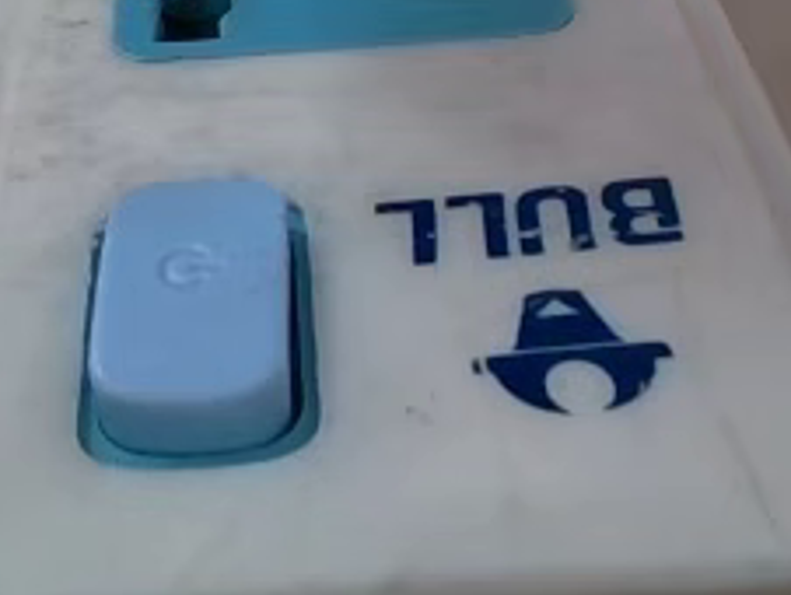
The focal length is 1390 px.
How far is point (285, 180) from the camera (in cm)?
8.2
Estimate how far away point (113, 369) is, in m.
0.069
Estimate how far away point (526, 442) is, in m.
0.069
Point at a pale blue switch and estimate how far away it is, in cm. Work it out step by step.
Pixel: (190, 372)
Endpoints: (92, 318), (288, 318)
Apparent size = 288 - 92 = 196 px
Real size ~ 1.0 cm
Distance = focal length * real size / apparent size = 1390 * 1.0 / 196 = 7.1 cm
